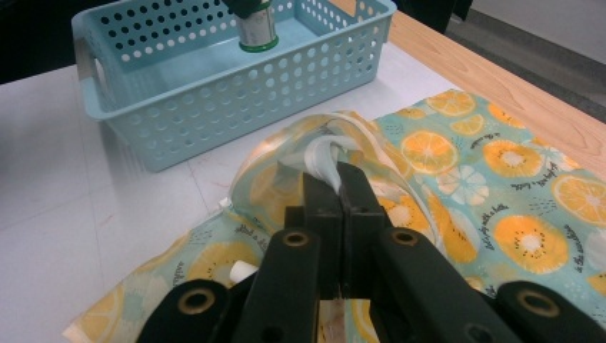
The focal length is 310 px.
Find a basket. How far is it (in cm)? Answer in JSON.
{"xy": [183, 92], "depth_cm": 24.7}
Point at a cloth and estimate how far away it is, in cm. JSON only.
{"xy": [473, 183], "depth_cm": 26.3}
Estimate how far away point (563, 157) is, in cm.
26.4
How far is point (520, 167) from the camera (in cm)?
26.2
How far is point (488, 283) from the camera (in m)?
0.214
